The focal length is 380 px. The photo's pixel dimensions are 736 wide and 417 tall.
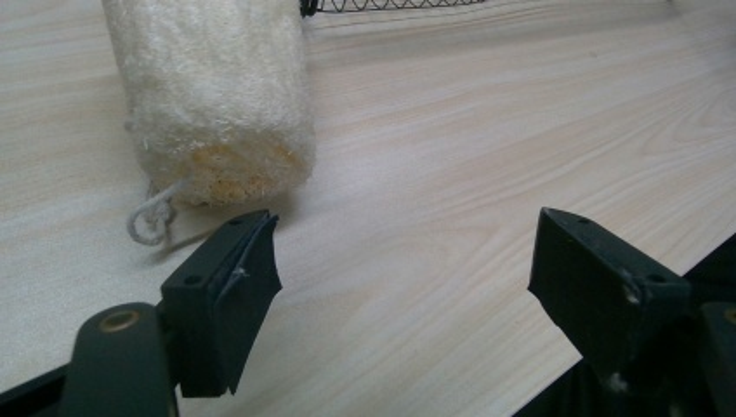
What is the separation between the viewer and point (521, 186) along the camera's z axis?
0.203 meters

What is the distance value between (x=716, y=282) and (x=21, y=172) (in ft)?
1.132

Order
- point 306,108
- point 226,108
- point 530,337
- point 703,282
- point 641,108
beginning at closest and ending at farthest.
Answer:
point 226,108, point 306,108, point 530,337, point 703,282, point 641,108

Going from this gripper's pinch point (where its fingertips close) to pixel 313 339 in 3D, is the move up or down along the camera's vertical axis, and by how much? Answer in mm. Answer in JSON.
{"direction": "down", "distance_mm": 42}

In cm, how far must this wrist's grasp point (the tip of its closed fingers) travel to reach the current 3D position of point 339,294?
5.1

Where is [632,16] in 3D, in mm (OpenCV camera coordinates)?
(224, -163, 317)

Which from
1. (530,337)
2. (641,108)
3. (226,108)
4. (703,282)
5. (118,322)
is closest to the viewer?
(118,322)

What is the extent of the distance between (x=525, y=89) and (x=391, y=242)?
0.470 ft

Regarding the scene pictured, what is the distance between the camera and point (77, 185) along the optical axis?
13.7cm

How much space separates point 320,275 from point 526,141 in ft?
0.477

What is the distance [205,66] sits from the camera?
0.341ft

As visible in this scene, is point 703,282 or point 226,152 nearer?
point 226,152

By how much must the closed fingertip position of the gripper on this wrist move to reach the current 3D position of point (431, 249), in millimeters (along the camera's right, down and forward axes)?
(19, 11, 58)

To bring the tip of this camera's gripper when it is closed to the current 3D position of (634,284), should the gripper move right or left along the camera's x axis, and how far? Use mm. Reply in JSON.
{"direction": "right", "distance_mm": 37}

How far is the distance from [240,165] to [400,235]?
7.9 cm

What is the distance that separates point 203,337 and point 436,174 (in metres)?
0.144

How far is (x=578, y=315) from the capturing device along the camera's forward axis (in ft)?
0.263

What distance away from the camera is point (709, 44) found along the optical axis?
1.116ft

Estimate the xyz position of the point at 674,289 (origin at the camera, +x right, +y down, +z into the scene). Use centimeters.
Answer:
(5.2, 1.4, 6.3)

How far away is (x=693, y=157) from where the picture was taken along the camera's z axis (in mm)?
264

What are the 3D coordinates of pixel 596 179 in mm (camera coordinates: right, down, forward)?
(136, -17, 224)

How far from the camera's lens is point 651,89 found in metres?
0.281

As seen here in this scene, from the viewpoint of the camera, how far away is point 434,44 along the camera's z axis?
22.5cm

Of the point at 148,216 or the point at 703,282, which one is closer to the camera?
the point at 148,216

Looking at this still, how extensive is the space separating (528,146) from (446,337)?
0.123 m

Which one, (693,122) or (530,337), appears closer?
(530,337)

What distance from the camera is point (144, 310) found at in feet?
0.216
